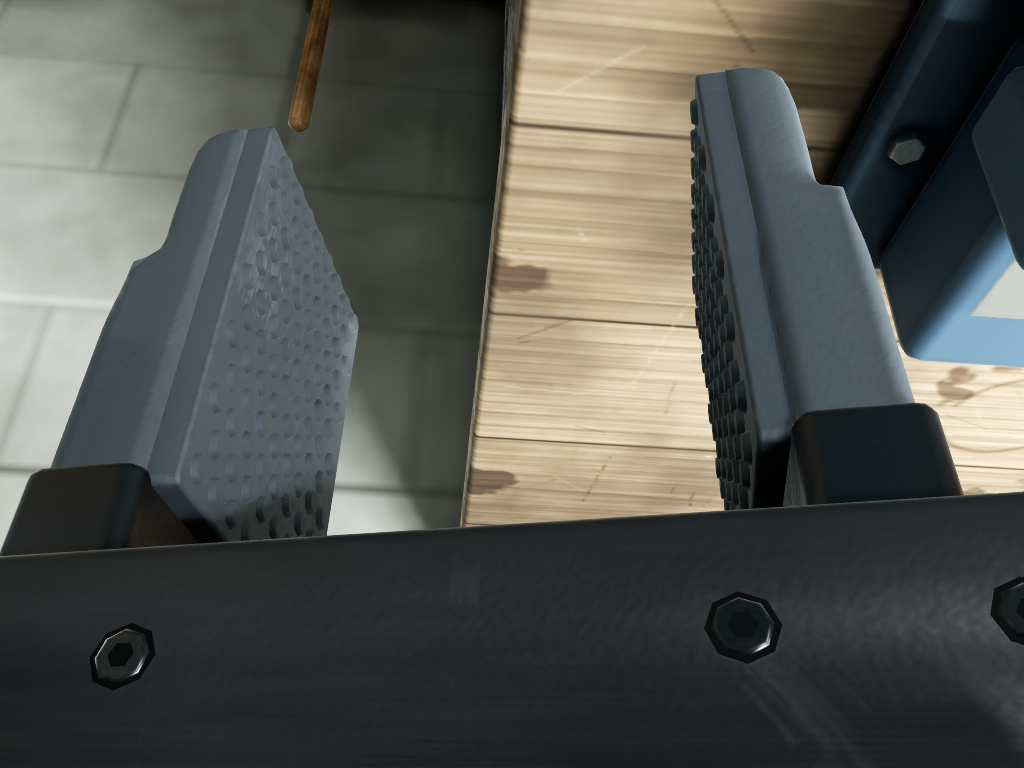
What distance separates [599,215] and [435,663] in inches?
16.96

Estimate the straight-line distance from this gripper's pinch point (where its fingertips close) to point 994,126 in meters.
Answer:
0.27

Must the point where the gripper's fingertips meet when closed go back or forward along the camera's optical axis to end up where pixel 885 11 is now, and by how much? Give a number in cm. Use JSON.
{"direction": "forward", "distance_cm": 25.1}

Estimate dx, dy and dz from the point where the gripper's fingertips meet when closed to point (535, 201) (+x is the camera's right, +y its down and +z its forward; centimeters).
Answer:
(1.3, -6.7, 34.2)

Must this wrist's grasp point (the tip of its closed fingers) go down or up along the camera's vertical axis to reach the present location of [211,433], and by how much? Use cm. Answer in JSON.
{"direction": "down", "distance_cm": 2.8}

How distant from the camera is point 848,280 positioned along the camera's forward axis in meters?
0.09

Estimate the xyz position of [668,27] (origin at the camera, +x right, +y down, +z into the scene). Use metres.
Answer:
(0.064, -0.145, 0.388)

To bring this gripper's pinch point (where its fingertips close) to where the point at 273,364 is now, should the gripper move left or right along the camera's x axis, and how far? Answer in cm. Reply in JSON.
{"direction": "left", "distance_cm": 2.6}

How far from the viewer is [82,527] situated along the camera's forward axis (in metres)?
0.08

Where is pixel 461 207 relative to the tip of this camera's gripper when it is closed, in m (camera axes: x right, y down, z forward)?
(-0.060, -0.192, 1.035)

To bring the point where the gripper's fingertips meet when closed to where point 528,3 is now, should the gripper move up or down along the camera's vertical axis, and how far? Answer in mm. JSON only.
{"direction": "up", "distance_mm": 129}

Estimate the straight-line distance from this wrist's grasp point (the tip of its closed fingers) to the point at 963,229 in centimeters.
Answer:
32.0

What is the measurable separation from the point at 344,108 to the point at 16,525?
1.23 meters

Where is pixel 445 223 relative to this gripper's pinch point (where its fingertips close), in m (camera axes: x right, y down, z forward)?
(-0.079, -0.170, 1.019)

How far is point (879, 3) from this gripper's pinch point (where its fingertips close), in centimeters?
31.5

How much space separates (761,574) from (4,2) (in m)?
1.52

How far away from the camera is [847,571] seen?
0.06 meters

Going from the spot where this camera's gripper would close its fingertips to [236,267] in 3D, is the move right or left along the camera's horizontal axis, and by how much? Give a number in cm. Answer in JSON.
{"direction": "left", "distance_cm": 2.9}

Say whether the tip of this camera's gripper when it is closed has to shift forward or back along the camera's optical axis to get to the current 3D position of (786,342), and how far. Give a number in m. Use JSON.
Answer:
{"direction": "back", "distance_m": 0.046}

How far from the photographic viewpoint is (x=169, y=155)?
3.832ft
